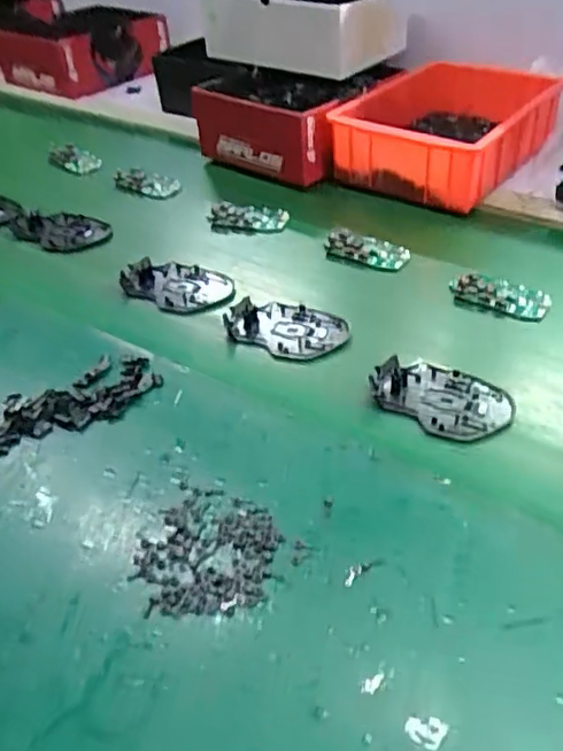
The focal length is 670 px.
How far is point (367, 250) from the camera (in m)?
0.723
